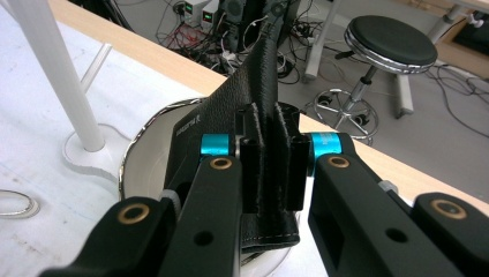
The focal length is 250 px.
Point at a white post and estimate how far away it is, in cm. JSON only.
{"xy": [32, 14], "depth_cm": 15.5}
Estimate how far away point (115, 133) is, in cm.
27.4
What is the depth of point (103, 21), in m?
0.46
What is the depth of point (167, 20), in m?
1.69
